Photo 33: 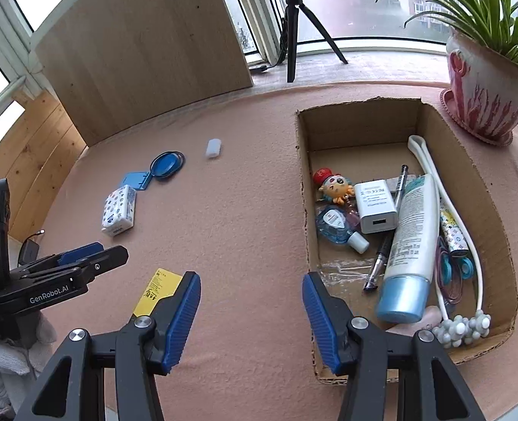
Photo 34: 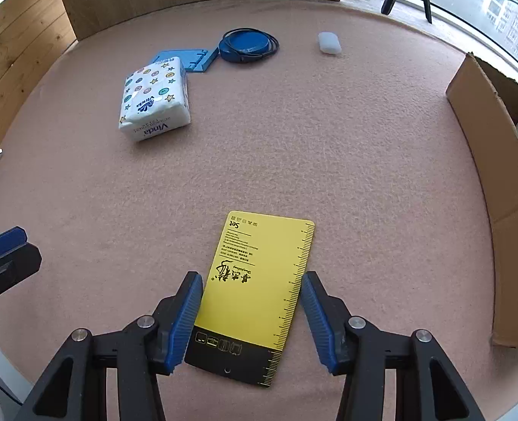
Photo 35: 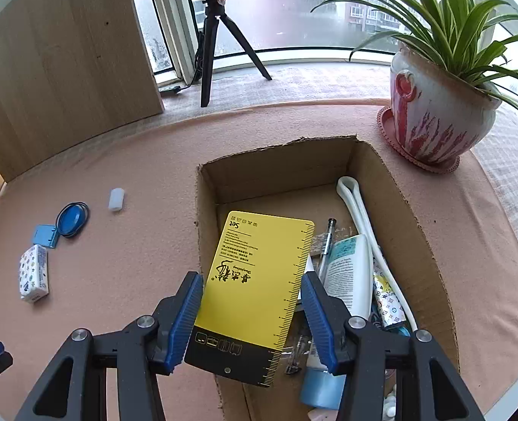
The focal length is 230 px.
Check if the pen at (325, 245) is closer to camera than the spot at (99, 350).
nope
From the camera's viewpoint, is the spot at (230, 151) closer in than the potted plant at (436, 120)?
nope
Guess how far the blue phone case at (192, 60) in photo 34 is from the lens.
about 194 mm
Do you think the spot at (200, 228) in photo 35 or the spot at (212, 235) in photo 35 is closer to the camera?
the spot at (200, 228) in photo 35
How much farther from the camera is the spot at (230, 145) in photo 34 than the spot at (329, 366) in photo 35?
95 mm
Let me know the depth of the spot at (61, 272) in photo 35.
about 224 mm
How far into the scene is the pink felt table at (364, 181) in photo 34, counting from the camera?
about 144 mm
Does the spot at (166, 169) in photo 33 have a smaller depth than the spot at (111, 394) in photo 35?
nope
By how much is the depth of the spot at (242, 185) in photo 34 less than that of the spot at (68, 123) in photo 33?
396 mm
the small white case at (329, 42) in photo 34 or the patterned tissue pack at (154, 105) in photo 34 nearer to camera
the patterned tissue pack
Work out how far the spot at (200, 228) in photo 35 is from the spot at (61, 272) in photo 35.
about 238 mm
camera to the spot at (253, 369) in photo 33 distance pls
about 175 mm
